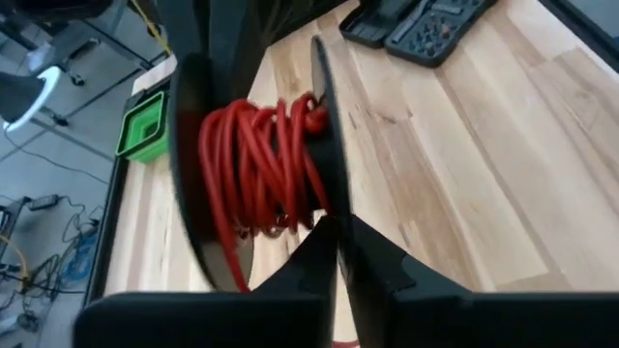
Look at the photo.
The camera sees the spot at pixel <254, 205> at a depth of 9.2 centimetres.
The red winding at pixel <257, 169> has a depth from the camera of 9.0 centimetres.
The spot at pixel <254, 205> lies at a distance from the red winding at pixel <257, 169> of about 1.1 centimetres.
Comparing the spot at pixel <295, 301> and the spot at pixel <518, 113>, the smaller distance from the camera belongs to the spot at pixel <295, 301>.
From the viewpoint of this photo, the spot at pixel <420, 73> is 41.6 centimetres away.
